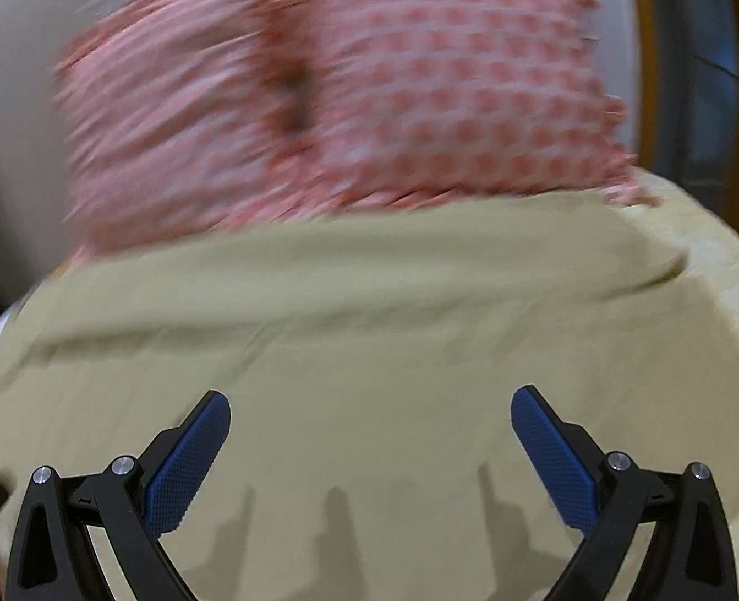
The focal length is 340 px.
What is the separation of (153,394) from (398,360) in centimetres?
17.6

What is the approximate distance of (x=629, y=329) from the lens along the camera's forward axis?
0.180m

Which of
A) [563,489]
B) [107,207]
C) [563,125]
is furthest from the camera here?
[107,207]

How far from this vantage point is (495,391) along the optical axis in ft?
0.554

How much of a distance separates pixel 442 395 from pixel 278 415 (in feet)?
0.304

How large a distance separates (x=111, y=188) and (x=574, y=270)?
1.895 feet

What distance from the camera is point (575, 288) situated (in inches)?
8.54

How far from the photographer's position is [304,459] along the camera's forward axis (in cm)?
15.9

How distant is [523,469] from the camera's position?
5.12 inches

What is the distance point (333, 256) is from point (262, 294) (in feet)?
0.215

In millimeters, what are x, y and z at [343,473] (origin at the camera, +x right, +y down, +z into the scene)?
(-13, 85, 150)

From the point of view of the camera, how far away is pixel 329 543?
0.395 ft

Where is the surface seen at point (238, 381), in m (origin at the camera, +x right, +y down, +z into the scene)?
(-0.084, 0.052, 0.202)

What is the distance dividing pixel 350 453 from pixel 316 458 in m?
0.018

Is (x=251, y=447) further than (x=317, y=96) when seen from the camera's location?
No

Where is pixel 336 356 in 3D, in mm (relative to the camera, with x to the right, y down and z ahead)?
(-20, 34, 207)

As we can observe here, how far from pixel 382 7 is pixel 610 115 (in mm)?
321

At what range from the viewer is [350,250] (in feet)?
0.907

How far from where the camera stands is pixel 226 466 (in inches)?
6.24

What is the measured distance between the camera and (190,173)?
14.54 inches

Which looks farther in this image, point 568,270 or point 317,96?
point 317,96

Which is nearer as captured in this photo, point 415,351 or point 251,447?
point 251,447

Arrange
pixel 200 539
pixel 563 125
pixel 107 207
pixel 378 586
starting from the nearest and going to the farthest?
pixel 378 586 → pixel 200 539 → pixel 563 125 → pixel 107 207
